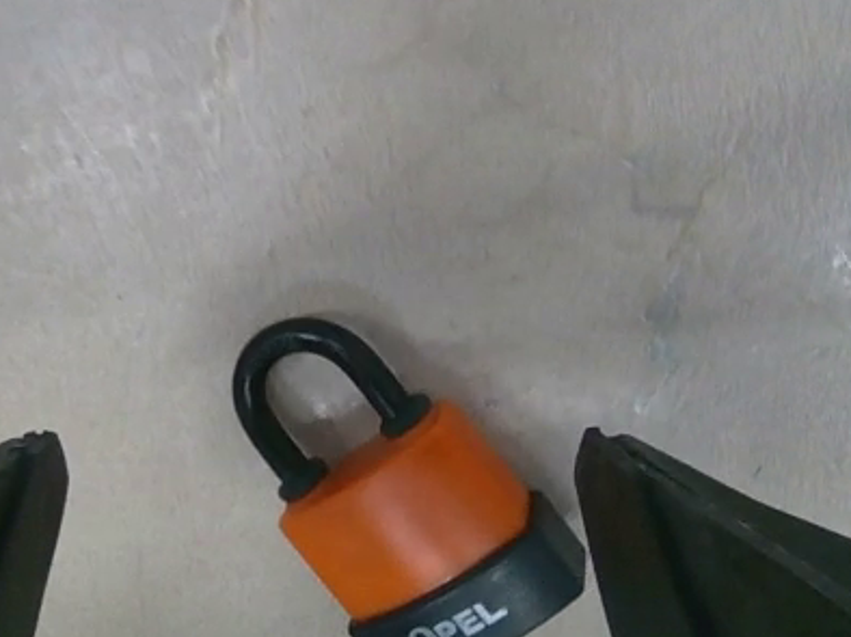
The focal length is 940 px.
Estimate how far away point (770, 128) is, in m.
0.16
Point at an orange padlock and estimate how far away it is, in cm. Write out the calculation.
Position in the image: (441, 551)
Edge pixels: (301, 553), (472, 425)
Size in pixels = √((472 - 301)² + (553 - 425)²) = 214 px
Real size ≈ 4.1 cm
Distance from the camera = focal length × real size / size in pixels = 940 × 4.1 / 214 = 18.0 cm
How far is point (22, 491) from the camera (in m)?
0.13
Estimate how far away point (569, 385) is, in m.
0.18
